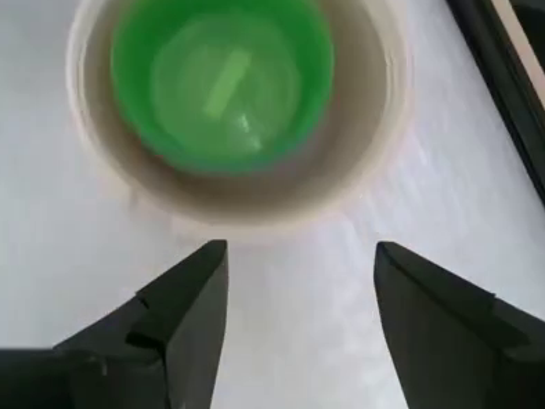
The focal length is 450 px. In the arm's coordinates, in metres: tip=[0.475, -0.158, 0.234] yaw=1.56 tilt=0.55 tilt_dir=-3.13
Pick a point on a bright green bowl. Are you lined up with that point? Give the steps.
Bright green bowl: pixel (223, 58)
Spot straight below the gripper: (269, 268)
Gap right in the picture ≈ -0.030 m
Gap up in the picture ≈ 0.125 m
Picture right, in the arm's axes = (cos(yaw), sin(yaw)) = (cos(1.56), sin(1.56)) = (0.011, 1.000)
Picture up, in the arm's axes = (-sin(yaw), cos(yaw)) = (-1.000, 0.011)
Move = gap right · picture right + gap up · picture up = -0.030 · (0.011, 1.000) + 0.125 · (-1.000, 0.011) = (-0.125, -0.029) m
Goal = tip + move = (0.475, -0.158) + (-0.125, -0.029) = (0.350, -0.187) m
Distance to move = √((-0.125)² + (-0.029)²) = 0.128 m
Lined up (within 0.02 m)? 0.128 ≥ 0.02, so no
